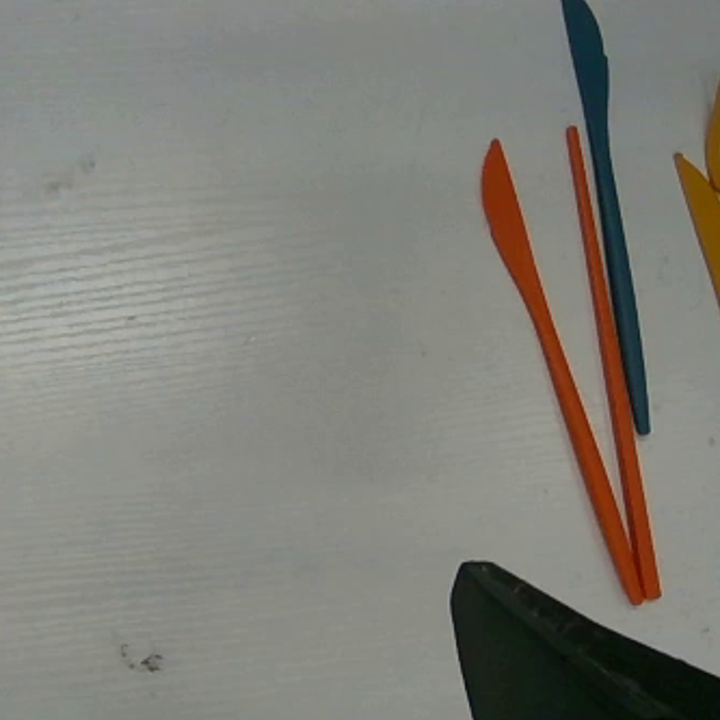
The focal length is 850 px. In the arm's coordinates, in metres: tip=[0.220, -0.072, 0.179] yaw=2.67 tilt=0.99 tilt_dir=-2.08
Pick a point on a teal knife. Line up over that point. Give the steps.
Teal knife: pixel (582, 29)
Where the gripper would land: (208, 572)
Error right in the image ≈ 0.148 m
Error up in the image ≈ 0.215 m
Image right, in the arm's axes = (cos(yaw), sin(yaw)) = (cos(2.67), sin(2.67)) = (-0.891, 0.454)
Image up, in the arm's axes = (-sin(yaw), cos(yaw)) = (-0.454, -0.891)
Move = error right · image right + error up · image up = 0.148 · (-0.891, 0.454) + 0.215 · (-0.454, -0.891) = (-0.229, -0.124) m
Goal = tip + move = (0.220, -0.072) + (-0.229, -0.124) = (-0.009, -0.196) m
Distance to move = √((-0.229)² + (-0.124)²) = 0.260 m
Lined up already (within 0.02 m)? 0.260 ≥ 0.02, so no
